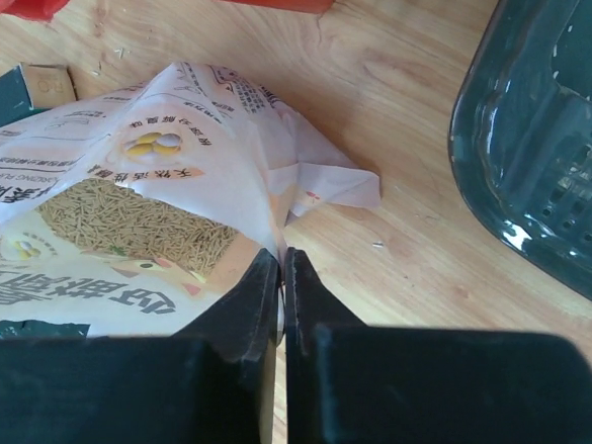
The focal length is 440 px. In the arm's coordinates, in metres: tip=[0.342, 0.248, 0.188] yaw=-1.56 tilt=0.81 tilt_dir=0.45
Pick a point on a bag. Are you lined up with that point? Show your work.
Bag: pixel (190, 139)
Where the gripper would land if lowered straight down: (373, 196)
Gap right in the image ~ -0.036 m
Gap up in the image ~ 0.041 m
Image right, in the arm's axes = (cos(yaw), sin(yaw)) = (cos(-1.56), sin(-1.56)) = (0.011, -1.000)
Image up, in the arm's axes = (-sin(yaw), cos(yaw)) = (1.000, 0.011)
Move = gap right * image right + gap up * image up = -0.036 * (0.011, -1.000) + 0.041 * (1.000, 0.011) = (0.041, 0.036) m
New position = tip + move = (0.342, 0.248) + (0.041, 0.036) = (0.383, 0.284) m
Length of the move = sqrt(0.041**2 + 0.036**2) = 0.055 m
Lined up (within 0.02 m)? 0.055 >= 0.02, so no
